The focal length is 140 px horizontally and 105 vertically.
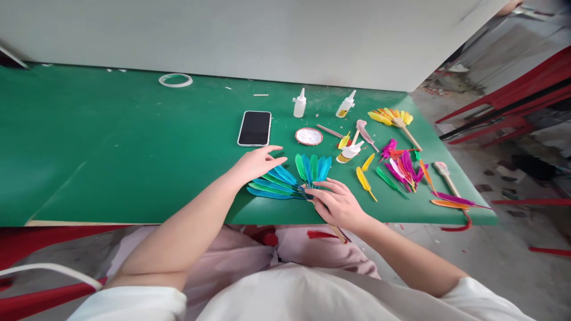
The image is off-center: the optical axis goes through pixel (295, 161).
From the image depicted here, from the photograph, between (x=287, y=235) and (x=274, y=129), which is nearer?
(x=287, y=235)

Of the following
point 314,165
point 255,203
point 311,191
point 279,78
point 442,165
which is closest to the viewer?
point 311,191

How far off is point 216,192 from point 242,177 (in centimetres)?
4.5

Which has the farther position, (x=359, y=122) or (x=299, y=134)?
(x=359, y=122)

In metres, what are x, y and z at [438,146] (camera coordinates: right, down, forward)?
(0.415, -0.057, 0.407)

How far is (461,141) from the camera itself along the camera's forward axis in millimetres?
1382

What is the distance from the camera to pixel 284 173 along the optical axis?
0.303 meters

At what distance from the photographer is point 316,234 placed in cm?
31.1

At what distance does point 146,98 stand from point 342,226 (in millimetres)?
672

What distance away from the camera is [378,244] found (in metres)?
0.236

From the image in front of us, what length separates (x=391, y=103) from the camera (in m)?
0.506

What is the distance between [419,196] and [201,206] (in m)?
0.434

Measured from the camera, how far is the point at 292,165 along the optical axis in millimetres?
332

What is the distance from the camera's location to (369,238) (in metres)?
0.235

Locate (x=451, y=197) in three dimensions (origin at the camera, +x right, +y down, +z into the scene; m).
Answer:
(0.358, 0.112, 0.323)

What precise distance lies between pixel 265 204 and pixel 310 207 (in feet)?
0.301

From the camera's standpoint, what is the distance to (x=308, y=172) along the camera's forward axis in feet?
1.028

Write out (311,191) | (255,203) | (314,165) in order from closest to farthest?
1. (311,191)
2. (255,203)
3. (314,165)

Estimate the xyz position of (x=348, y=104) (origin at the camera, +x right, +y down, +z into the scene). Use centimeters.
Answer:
(14.5, -21.0, 38.9)

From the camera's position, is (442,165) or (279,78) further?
(279,78)

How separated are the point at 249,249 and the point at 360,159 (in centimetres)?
39.9

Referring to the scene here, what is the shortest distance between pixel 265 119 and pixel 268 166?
209 mm

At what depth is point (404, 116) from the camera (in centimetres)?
45.8
